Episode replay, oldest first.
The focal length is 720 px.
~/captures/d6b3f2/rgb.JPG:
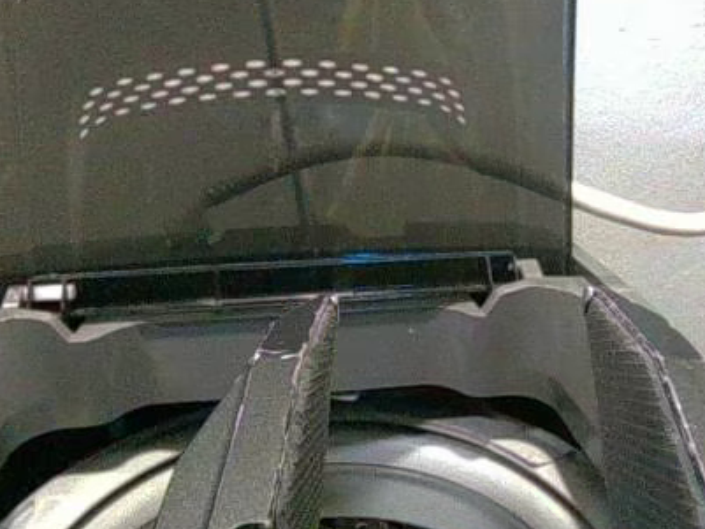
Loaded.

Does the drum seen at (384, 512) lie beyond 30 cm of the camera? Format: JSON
{"answer": true}
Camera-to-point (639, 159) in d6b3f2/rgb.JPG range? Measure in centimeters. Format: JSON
{"answer_cm": 72.2}
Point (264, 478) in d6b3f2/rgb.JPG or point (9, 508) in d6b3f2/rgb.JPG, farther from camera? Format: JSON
{"answer": "point (9, 508) in d6b3f2/rgb.JPG"}
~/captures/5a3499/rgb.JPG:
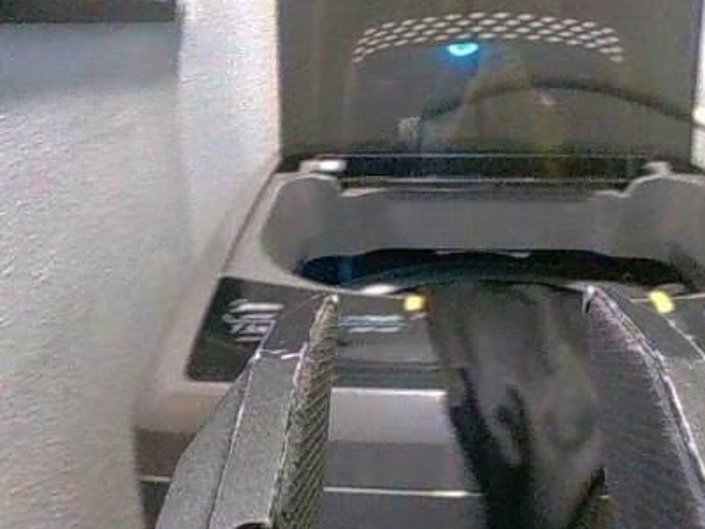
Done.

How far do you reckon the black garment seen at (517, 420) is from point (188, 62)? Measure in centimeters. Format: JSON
{"answer_cm": 68.0}
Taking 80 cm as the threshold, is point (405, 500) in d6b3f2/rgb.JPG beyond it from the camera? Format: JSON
{"answer": false}
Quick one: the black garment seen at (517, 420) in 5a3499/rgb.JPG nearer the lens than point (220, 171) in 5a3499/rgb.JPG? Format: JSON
{"answer": true}
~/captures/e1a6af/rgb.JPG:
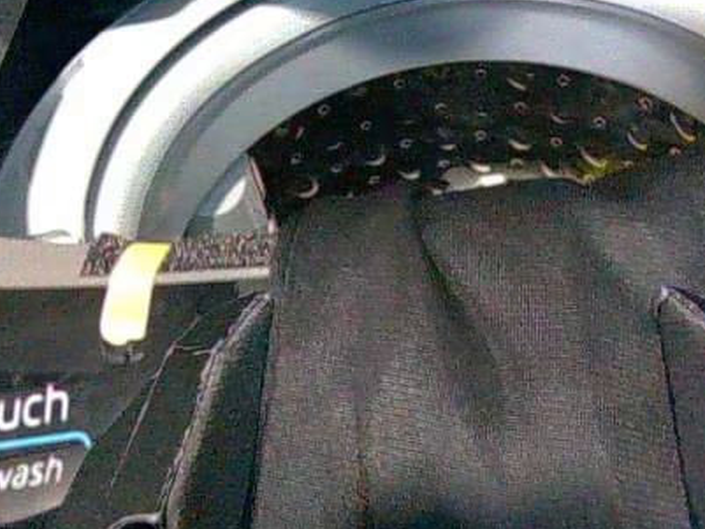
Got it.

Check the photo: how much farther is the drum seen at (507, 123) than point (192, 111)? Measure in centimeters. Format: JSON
{"answer_cm": 16.9}
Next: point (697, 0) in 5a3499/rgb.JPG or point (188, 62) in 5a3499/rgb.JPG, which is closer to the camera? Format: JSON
{"answer": "point (697, 0) in 5a3499/rgb.JPG"}
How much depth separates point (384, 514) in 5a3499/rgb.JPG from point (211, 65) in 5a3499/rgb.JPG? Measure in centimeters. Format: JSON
{"answer_cm": 48.9}
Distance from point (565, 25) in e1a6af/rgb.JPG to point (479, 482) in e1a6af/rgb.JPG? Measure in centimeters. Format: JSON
{"answer_cm": 42.0}
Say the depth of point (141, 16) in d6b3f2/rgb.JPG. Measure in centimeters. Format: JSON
{"answer_cm": 47.3}
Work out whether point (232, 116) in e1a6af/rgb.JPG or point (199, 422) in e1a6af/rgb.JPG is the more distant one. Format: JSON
{"answer": "point (232, 116) in e1a6af/rgb.JPG"}
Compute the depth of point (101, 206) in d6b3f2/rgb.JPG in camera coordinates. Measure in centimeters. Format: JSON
{"answer_cm": 51.8}
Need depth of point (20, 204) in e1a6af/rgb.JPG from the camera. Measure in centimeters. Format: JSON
{"answer_cm": 31.7}
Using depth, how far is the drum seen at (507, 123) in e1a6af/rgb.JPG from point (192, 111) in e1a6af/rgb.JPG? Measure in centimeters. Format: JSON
{"answer_cm": 27.9}
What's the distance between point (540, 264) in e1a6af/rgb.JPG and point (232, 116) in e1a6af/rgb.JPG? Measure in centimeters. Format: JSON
{"answer_cm": 35.6}
